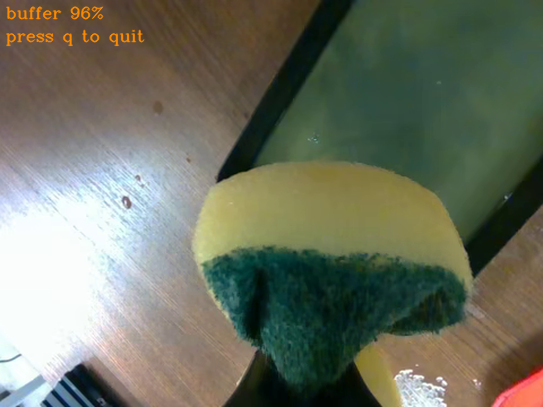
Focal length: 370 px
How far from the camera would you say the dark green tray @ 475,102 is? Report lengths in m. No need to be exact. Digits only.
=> 0.24
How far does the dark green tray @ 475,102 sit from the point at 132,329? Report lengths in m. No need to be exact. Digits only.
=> 0.37
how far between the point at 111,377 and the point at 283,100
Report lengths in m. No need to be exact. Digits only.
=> 0.34
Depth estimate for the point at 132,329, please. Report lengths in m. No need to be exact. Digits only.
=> 0.38
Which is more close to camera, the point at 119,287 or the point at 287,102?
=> point at 287,102
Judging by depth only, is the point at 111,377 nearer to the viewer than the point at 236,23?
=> Nope
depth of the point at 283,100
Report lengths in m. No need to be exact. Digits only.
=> 0.28
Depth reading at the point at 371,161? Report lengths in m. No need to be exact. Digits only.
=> 0.28
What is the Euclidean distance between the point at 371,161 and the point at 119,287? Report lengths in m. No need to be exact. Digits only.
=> 0.28
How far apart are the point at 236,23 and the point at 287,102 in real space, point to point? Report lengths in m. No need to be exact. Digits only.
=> 0.08
